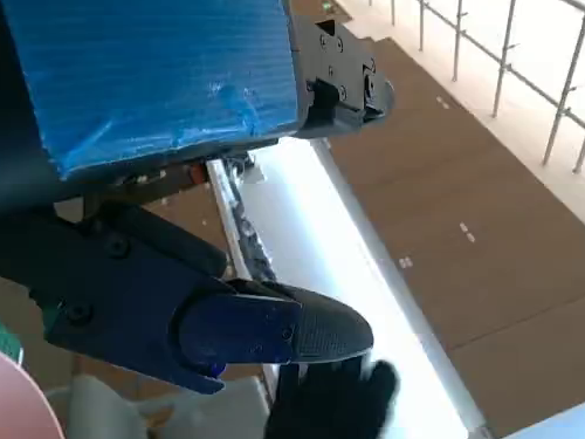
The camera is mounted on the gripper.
Between the spot at <577, 425> and the spot at <458, 136>, the one lying at greater depth is the spot at <458, 136>.
Between the spot at <561, 132> and the spot at <495, 275>, the one lying at greater depth is the spot at <561, 132>.
Between the spot at <543, 260> and the spot at <295, 253>, the one lying at greater depth is the spot at <295, 253>.
Relative to the camera, the spot at <449, 429> sits at a depth of 1.93 meters.
